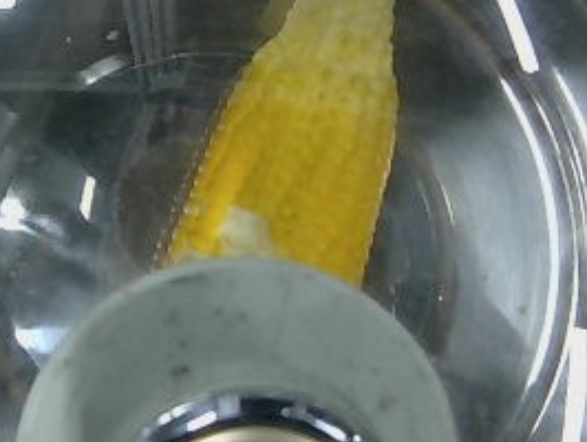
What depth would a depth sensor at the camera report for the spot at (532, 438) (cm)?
25.9 cm.
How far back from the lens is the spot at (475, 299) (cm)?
26.7 cm.
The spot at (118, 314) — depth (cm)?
16.6 cm.
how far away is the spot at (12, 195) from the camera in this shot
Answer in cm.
24.7 cm.
